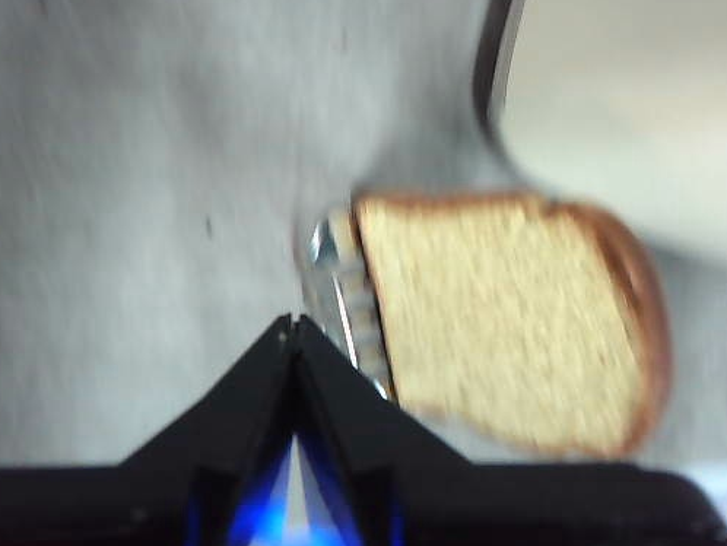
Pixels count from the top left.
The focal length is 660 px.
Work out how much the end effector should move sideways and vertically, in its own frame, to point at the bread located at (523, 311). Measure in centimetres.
9.0 cm right and 5.9 cm down.

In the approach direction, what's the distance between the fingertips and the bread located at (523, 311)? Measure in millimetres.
113 mm.

